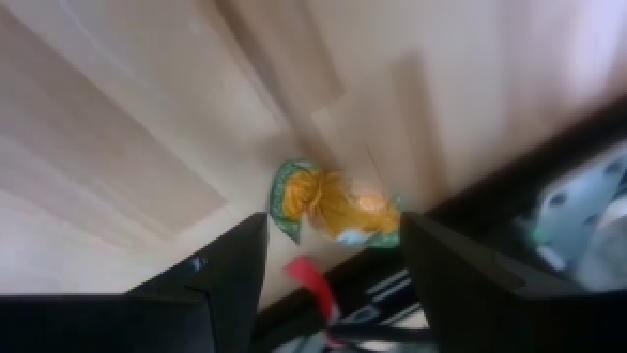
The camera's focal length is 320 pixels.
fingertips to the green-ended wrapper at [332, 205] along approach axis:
0.007 metres.
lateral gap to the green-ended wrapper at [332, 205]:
Left 0.003 metres.
